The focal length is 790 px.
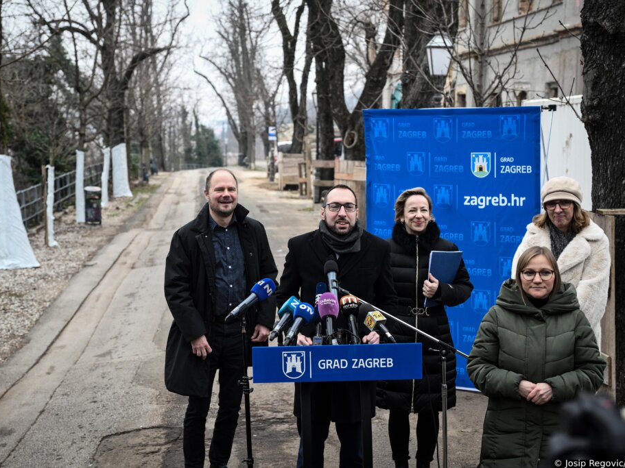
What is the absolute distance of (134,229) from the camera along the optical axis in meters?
22.4

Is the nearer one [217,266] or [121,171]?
[217,266]

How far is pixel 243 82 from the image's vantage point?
2245 inches

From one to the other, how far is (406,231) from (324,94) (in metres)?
18.3

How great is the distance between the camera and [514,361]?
4140 mm

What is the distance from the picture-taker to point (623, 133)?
6230 mm

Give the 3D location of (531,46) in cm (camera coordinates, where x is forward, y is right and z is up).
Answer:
(2047, 564, 485)

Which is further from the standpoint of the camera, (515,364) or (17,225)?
(17,225)

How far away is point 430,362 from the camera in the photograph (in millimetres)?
5311

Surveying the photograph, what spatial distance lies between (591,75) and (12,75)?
22.7 m

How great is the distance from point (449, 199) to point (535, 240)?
178 centimetres

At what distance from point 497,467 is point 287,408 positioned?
10.9ft

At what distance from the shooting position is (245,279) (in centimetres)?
535

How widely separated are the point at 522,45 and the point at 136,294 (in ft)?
42.9

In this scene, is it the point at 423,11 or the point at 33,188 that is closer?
the point at 423,11

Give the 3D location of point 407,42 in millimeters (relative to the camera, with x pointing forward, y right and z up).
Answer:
(15404, 1850, 3728)

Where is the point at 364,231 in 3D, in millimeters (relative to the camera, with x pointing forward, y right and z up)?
(4981, 327, 13)

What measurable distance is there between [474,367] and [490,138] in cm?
326

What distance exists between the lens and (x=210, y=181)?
529cm

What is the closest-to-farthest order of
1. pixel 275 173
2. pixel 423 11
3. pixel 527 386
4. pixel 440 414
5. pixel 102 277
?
pixel 527 386 → pixel 440 414 → pixel 423 11 → pixel 102 277 → pixel 275 173

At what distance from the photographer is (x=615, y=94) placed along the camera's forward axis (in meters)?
6.25

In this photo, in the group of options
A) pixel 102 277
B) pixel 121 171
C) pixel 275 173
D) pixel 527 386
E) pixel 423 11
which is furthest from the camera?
pixel 275 173

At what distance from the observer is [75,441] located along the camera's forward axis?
252 inches
